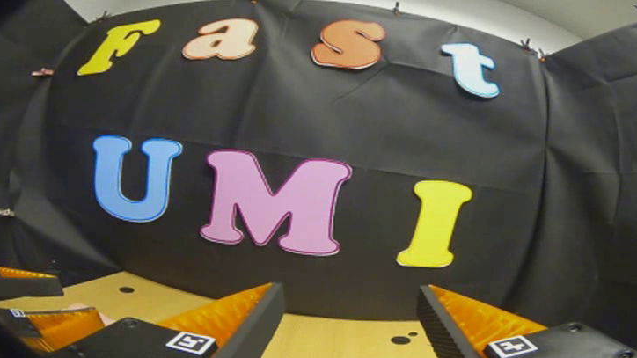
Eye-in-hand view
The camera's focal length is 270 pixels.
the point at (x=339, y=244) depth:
678 mm
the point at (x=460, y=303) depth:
102 mm
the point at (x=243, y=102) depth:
674 mm
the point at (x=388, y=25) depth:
674 mm
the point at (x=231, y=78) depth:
673 mm
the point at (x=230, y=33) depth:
680 mm
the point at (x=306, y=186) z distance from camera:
670 mm
